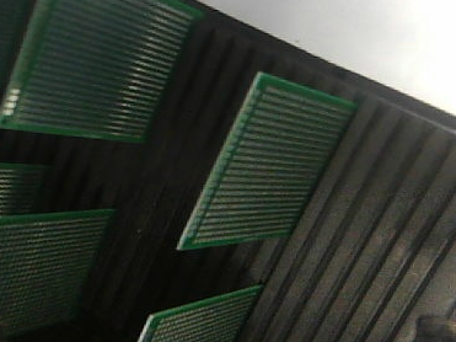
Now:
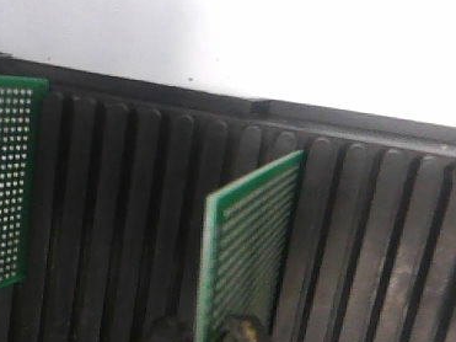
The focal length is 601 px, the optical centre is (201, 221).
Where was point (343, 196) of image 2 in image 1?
[373, 142]
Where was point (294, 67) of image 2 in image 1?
[369, 50]
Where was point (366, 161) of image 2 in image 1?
[395, 122]
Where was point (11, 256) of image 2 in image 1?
[144, 123]
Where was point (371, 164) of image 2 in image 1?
[398, 125]
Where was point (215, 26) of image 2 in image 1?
[321, 7]
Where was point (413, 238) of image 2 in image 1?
[412, 182]
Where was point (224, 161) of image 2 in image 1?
hidden
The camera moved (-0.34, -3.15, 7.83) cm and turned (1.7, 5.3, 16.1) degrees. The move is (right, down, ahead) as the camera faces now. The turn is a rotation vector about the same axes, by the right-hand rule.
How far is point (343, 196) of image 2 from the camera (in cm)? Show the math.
Same point in image 1: (373, 142)
Lens distortion: small
Corrected for the turn = (373, 142) rotated by (-1.7, -5.3, -16.1) degrees = (289, 125)
Parallax in y = 125 - 196 = -71 px
Pixels from centre = 125 - 221 = -96 px
Depth = (focal length * move down - pixels from centre * move ahead) / parallax = (601 * (-3.15) - (-96) * 7.83) / (-71) = (-1893.15 - (-751.68)) / (-71) = -1141.47 / (-71) = 16.1 cm
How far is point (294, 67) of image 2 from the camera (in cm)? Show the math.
Same point in image 1: (369, 50)
Lens distortion: small
Corrected for the turn = (369, 50) rotated by (-1.7, -5.3, -16.1) degrees = (260, 41)
Parallax in x = 260 - 294 = -34 px
Pixels from centre = 260 - 201 = 59 px
Depth = (focal length * move right - pixels from centre * move ahead) / parallax = (601 * (-0.34) - 59 * 7.83) / (-34) = (-204.34 - 461.97) / (-34) = -666.31 / (-34) = 19.6 cm
